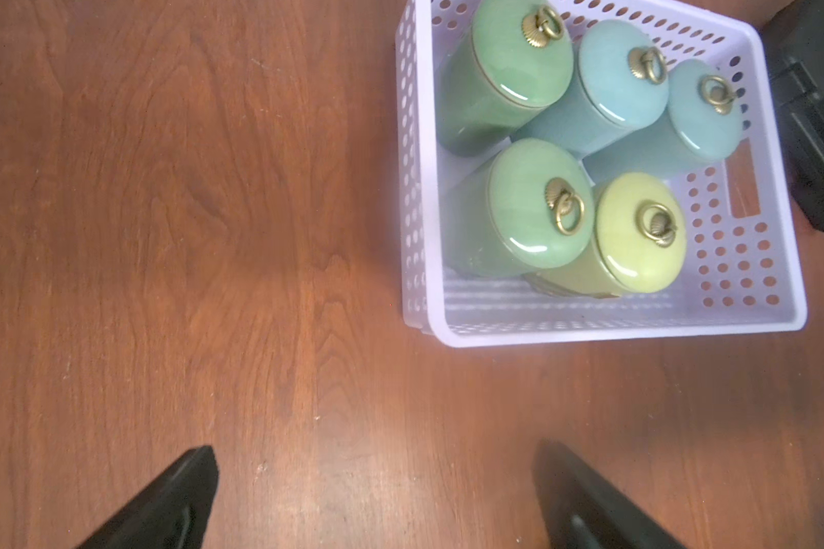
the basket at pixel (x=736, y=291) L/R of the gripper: right
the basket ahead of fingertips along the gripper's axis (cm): 20.8
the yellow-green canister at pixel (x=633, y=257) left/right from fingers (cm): right 16.8
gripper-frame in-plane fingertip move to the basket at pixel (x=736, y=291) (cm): right 33.1 / down 8.1
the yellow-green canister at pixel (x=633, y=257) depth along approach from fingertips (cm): 14.0
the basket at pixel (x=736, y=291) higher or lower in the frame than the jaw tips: higher
